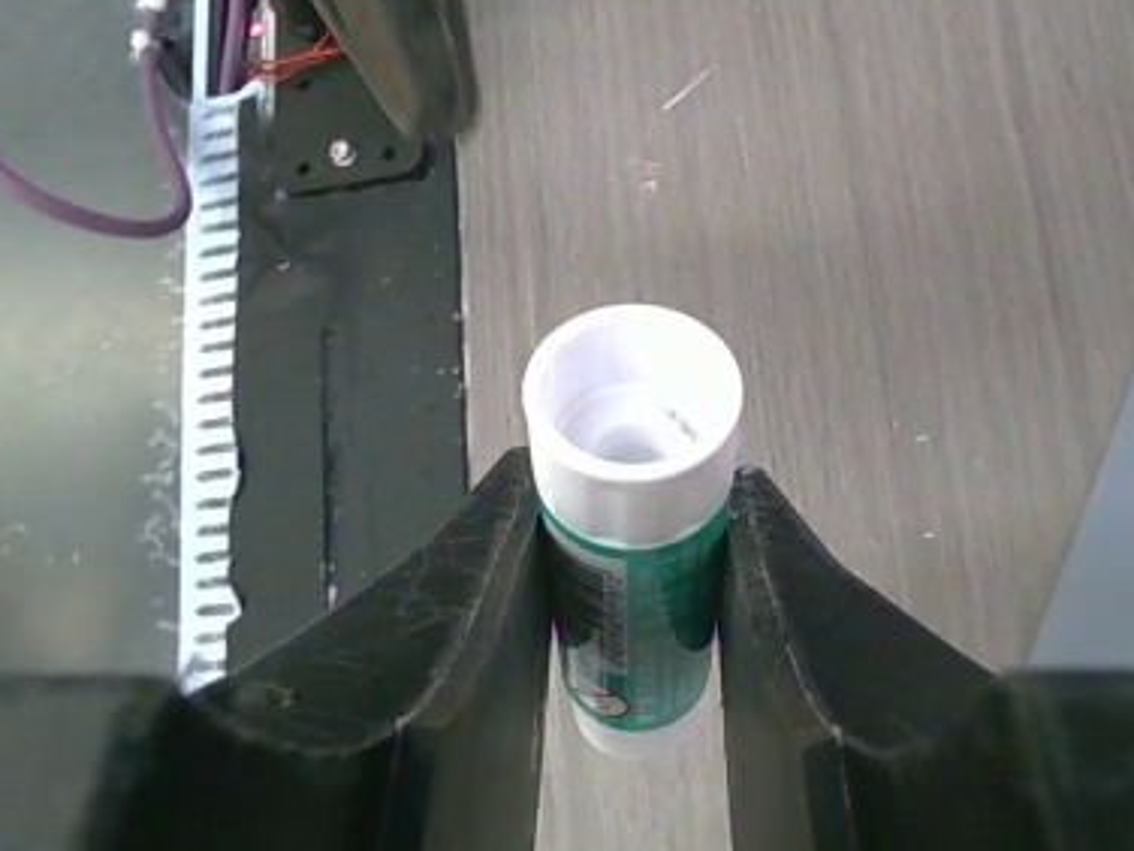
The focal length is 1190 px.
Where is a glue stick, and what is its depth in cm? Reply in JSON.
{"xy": [634, 393], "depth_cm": 11.4}
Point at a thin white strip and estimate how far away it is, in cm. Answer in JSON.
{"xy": [206, 605], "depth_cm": 47.8}
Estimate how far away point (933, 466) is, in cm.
42.3
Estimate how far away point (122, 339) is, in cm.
51.6
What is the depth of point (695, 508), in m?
0.11
